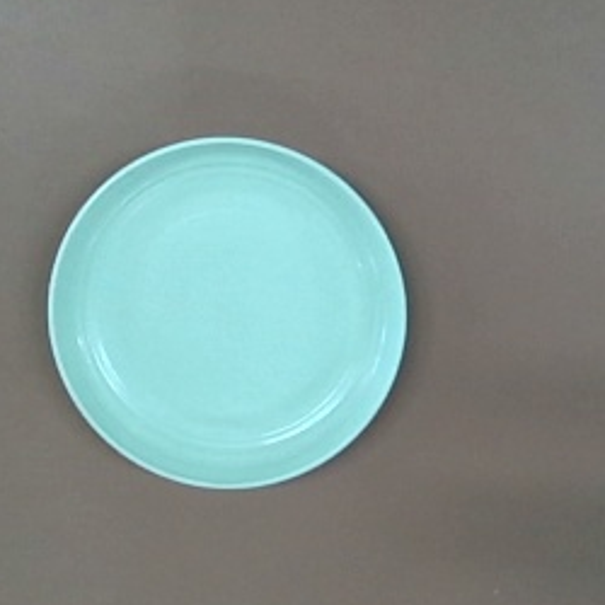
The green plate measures 20.1 centimeters across.
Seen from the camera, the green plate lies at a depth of 54.1 centimeters.
